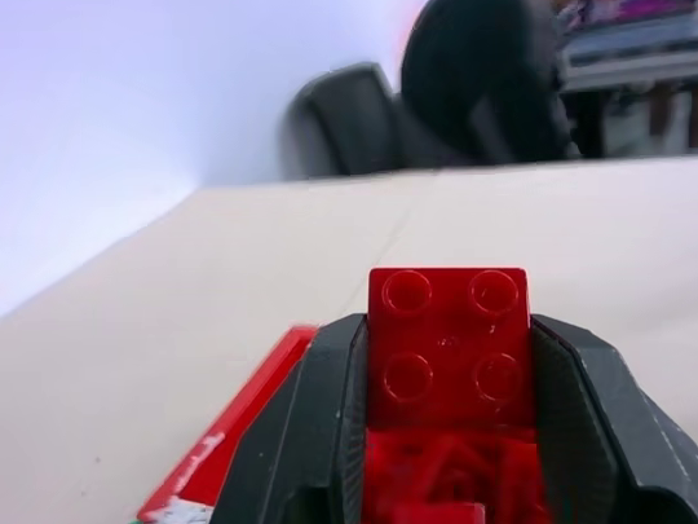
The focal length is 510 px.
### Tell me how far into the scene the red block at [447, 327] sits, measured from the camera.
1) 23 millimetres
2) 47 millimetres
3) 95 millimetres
3

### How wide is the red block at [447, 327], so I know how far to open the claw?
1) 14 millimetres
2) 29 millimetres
2

